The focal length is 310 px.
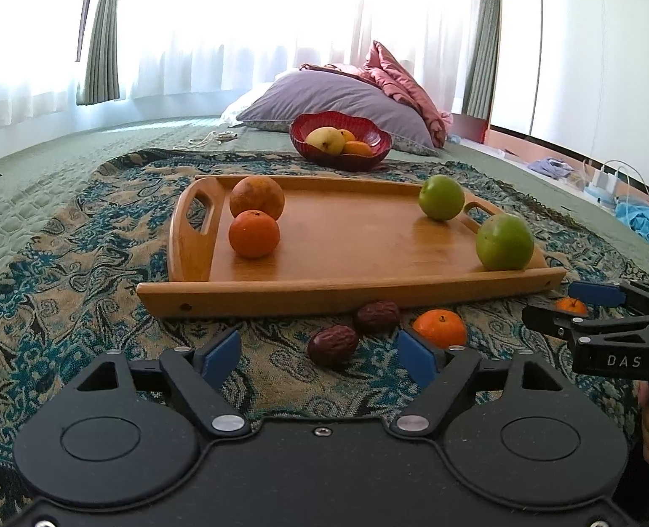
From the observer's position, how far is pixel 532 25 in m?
0.995

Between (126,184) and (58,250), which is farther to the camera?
(126,184)

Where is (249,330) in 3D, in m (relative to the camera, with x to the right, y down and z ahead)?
(-0.047, 0.042, 0.190)

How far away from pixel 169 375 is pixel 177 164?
52.4 centimetres

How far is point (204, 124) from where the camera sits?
3.681 feet

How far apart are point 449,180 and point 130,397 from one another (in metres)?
0.376

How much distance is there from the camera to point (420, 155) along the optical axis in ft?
3.039

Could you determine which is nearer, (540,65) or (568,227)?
(568,227)

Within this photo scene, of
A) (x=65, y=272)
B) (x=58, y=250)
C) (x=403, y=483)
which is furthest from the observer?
(x=58, y=250)

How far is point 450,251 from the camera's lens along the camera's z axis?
0.305m

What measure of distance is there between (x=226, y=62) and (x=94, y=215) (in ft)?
4.825

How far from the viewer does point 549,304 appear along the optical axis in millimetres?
245

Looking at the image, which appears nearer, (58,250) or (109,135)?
(58,250)

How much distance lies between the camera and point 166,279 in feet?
0.712

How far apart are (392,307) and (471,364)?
11.3 cm

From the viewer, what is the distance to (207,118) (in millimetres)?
1321

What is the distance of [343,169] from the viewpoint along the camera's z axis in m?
0.583

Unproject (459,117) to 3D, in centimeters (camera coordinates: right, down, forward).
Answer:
(85.3, -91.3, 169.5)

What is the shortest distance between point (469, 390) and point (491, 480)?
0.041m

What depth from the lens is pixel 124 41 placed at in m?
1.108

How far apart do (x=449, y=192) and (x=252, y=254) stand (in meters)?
0.244

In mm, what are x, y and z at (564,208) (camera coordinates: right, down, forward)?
(609, -136, 615)

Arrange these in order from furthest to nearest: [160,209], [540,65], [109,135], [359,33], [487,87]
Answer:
[487,87], [359,33], [540,65], [109,135], [160,209]
